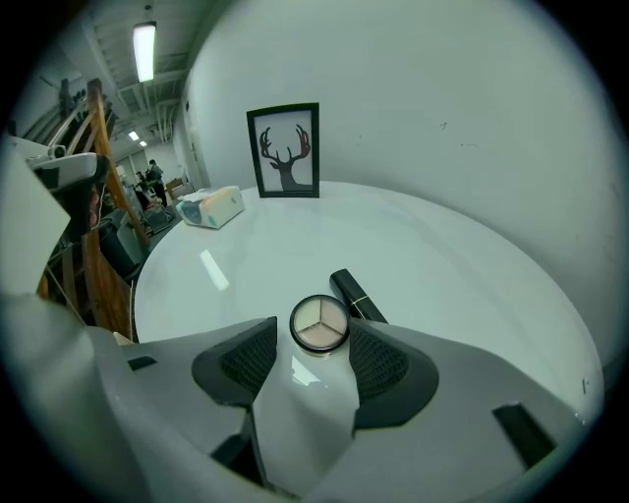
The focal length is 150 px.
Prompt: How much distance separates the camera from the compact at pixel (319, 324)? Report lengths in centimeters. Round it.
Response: 10 centimeters

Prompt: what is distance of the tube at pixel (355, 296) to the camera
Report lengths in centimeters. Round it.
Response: 12 centimeters

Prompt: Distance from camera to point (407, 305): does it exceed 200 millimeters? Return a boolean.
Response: False

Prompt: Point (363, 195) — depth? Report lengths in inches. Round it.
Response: 14 inches

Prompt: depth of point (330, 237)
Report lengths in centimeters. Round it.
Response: 22 centimeters

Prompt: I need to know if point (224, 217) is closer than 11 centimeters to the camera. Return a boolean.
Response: False

